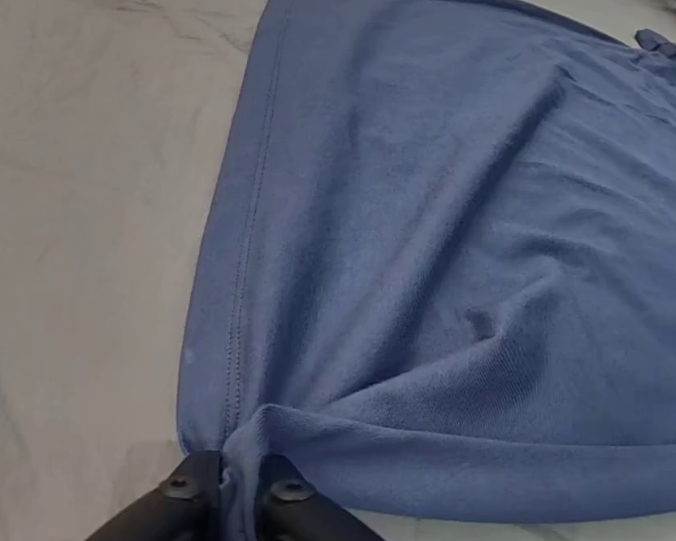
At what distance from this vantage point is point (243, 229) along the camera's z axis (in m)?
0.181

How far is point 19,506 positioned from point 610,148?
0.366 metres

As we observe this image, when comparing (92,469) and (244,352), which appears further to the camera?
(244,352)

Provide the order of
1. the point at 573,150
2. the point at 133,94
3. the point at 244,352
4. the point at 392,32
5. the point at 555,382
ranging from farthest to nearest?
1. the point at 392,32
2. the point at 573,150
3. the point at 133,94
4. the point at 555,382
5. the point at 244,352

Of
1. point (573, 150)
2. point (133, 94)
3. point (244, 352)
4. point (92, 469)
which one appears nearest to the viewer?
point (92, 469)

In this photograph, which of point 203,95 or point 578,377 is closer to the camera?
point 578,377

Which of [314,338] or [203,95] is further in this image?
[203,95]

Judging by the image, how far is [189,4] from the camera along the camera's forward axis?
0.312m

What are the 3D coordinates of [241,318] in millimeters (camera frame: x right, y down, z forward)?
(-33, 17, 157)

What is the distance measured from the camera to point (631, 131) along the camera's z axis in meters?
0.310

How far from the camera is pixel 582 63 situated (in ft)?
1.222

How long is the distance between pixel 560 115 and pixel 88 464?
1.092 feet

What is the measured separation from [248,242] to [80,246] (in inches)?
2.62

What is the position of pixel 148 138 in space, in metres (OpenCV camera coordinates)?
(-0.090, -0.064, 0.204)

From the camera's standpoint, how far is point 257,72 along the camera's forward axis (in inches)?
10.03

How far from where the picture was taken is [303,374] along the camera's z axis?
152 mm

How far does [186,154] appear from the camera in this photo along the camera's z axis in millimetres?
202

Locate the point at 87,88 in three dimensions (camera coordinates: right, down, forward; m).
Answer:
(-0.139, -0.105, 0.222)

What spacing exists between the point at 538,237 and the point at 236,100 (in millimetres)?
172

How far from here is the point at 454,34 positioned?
1.131ft

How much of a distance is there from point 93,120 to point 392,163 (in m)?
0.155

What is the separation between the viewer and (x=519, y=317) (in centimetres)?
18.7

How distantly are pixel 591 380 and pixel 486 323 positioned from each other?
0.055 meters
